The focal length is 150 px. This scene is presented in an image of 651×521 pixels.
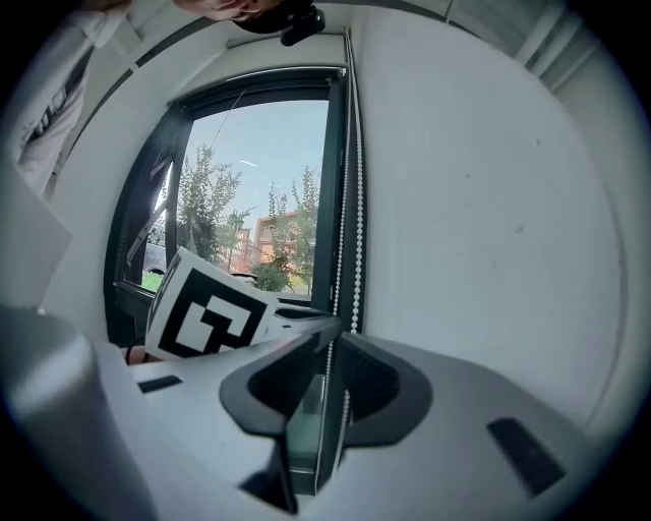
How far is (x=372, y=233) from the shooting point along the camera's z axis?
0.208m

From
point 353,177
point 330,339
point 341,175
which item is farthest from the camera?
point 341,175

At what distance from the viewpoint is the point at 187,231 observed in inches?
19.23

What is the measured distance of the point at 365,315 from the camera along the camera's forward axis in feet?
0.668

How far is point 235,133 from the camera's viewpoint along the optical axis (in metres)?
0.454

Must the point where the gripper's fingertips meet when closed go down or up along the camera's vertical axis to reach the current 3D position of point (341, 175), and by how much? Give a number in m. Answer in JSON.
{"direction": "up", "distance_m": 0.219}

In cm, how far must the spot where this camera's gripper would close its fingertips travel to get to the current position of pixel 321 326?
5.5

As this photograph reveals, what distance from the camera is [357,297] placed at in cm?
21.6

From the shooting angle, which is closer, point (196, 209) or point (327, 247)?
point (327, 247)

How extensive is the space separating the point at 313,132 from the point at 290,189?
228mm

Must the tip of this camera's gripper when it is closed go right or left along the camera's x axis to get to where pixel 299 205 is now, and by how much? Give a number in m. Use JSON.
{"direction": "left", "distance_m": 0.076}

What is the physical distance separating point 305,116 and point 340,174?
0.398 meters

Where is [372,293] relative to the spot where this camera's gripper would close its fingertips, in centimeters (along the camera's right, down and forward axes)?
(6.8, -0.6, 8.4)

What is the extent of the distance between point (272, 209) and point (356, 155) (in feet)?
1.077

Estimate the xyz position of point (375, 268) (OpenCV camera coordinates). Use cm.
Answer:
(6.4, 1.4, 19.0)

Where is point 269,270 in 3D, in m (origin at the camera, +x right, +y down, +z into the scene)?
(-0.188, 0.043, 0.493)

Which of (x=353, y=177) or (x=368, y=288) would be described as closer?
(x=368, y=288)

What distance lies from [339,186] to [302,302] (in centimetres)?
35.9

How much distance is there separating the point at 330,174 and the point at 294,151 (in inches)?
11.43

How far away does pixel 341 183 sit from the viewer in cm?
28.6

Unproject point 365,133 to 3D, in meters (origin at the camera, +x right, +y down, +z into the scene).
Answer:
(0.078, -0.242, 0.248)

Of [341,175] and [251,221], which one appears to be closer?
[341,175]

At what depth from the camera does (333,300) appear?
0.839ft

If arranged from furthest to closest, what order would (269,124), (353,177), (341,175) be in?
(269,124), (341,175), (353,177)

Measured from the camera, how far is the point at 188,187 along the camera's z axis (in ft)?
1.544

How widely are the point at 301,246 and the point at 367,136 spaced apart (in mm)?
348

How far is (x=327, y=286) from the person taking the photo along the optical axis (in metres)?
0.253
